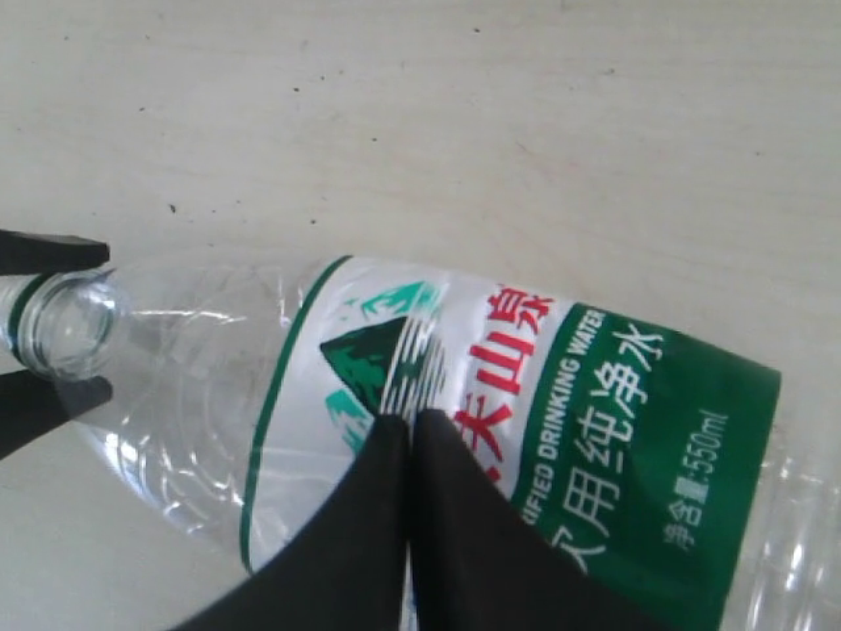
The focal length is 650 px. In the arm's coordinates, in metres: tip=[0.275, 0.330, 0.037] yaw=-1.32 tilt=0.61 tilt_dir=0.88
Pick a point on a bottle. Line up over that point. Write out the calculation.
Bottle: pixel (611, 483)
Going straight down, the gripper lands at: (488, 434)
Error right in the picture: about 0.035 m
Error up in the picture: about -0.001 m
Picture right, in the arm's axes = (cos(yaw), sin(yaw)) = (cos(-1.32), sin(-1.32)) = (0.248, -0.969)
Picture up, in the arm's axes = (-sin(yaw), cos(yaw)) = (0.969, 0.248)
Move = error right * picture right + error up * picture up = 0.035 * (0.248, -0.969) + (-0.001) * (0.969, 0.248) = (0.008, -0.034) m
Goal = tip + move = (0.275, 0.330) + (0.008, -0.034) = (0.283, 0.296) m
Distance to move = sqrt(0.008^2 + (-0.034)^2) = 0.035 m
Lined up already (within 0.02 m)? 0.035 >= 0.02, so no
